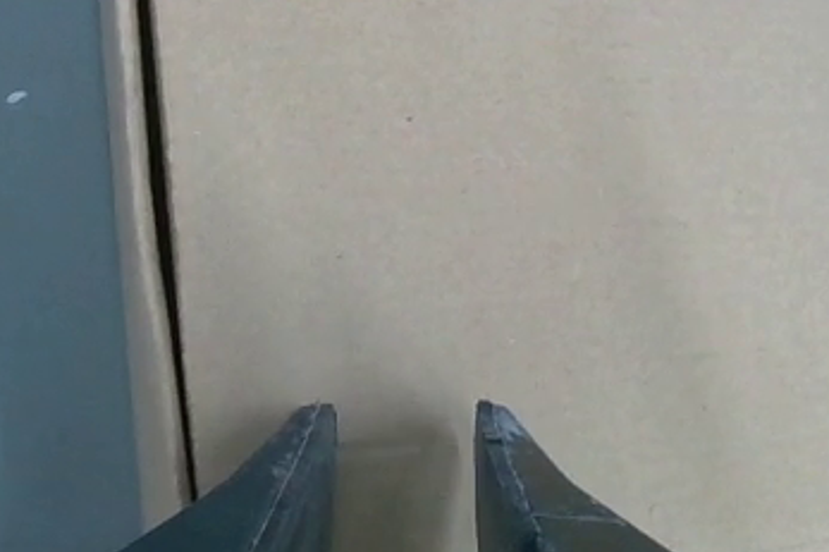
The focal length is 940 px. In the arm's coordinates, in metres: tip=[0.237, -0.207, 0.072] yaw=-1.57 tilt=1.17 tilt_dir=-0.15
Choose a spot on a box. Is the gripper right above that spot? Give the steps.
Box: at (672, 103)
Spot straight below the gripper: (397, 431)
Gap right in the picture ≈ 0.055 m
Gap up in the picture ≈ 0.066 m
Picture right, in the arm's axes = (cos(yaw), sin(yaw)) = (cos(-1.57), sin(-1.57)) = (0.001, -1.000)
Picture up, in the arm's axes = (-sin(yaw), cos(yaw)) = (1.000, 0.001)
Move = gap right * picture right + gap up * picture up = 0.055 * (0.001, -1.000) + 0.066 * (1.000, 0.001) = (0.066, -0.055) m
Goal = tip + move = (0.237, -0.207) + (0.066, -0.055) = (0.303, -0.262) m
Distance to move = sqrt(0.066^2 + (-0.055)^2) = 0.086 m
Lined up (within 0.02 m)? 0.086 >= 0.02, so no
